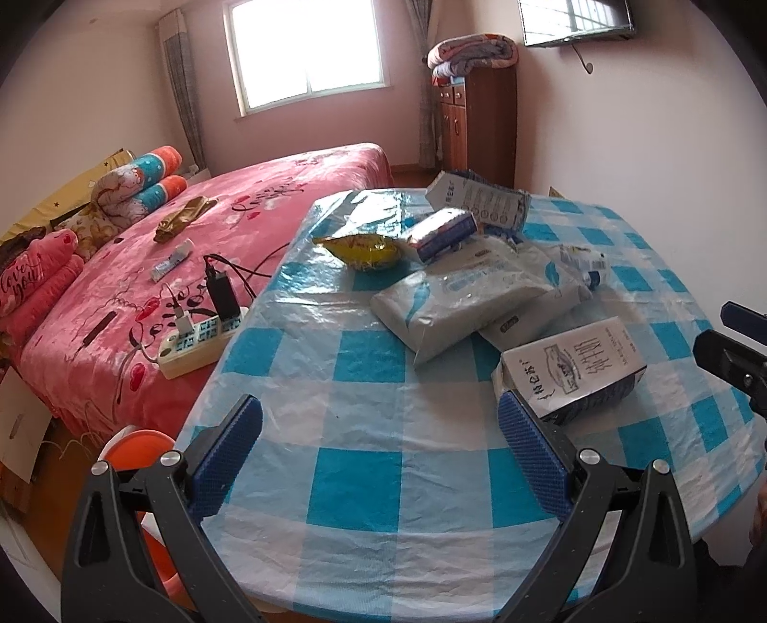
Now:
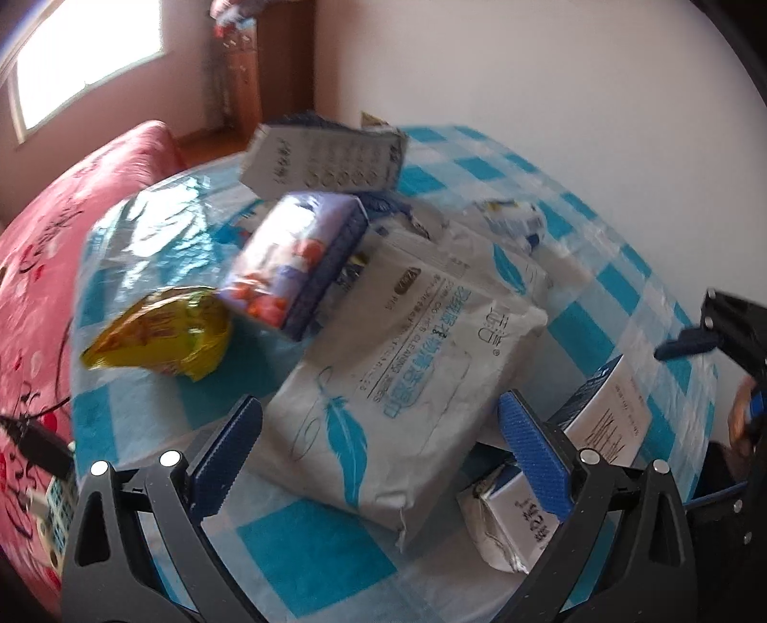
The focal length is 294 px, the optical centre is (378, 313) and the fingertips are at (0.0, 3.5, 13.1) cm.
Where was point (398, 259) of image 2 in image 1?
[483, 245]
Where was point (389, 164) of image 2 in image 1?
[516, 212]
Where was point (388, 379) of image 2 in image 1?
[452, 280]
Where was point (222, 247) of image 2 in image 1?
[405, 231]
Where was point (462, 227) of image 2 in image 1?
[538, 250]
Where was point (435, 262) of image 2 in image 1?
[502, 252]
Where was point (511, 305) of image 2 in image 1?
[533, 278]
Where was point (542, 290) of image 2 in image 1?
[572, 290]
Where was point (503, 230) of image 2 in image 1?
[573, 263]
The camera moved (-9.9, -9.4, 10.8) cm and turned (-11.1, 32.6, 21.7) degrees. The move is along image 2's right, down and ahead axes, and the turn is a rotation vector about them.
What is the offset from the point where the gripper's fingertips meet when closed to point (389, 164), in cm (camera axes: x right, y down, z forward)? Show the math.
Same point in image 1: (516, 212)
Lens distortion: too large to triangulate
Depth ≈ 23.0 cm
Right of the camera ≈ 1.0 cm
Down from the camera ≈ -12.8 cm
Offset = (right, down, depth) - fingertips = (1.0, -12.8, 23.0) - (0.0, 3.5, 13.1) = (1.0, -16.3, 9.9) cm
Would closing now pinch that exact spot? no
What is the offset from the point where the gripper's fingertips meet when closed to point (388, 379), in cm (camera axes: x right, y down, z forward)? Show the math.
Same point in image 1: (452, 280)
Lens distortion: small
Without the rotation = (452, 280) rotated by (11.1, -32.6, -21.7) degrees = (251, 224)
Parallax in y = 224 - 379 = -155 px
Pixels from centre = 224 - 313 = -89 px
Depth = (focal length · move down - pixels from centre · move ahead) / parallax = (294 · (-9.4) - (-89) · 10.8) / (-155) = (-2763.6 - (-961.2)) / (-155) = -1802.4 / (-155) = 11.6 cm
Right of the camera = (x - centre x) · depth / focal length = (388 - 378) · 11.6 / 294 = 0.4 cm
Down from the camera = (y - centre y) · depth / focal length = (379 - 313) · 11.6 / 294 = 2.6 cm
Offset = (right, down, depth) - fingertips = (0.4, 2.6, 11.6) - (0.0, 3.5, 13.1) = (0.4, -0.9, -1.5) cm
Would closing now pinch that exact spot? maybe
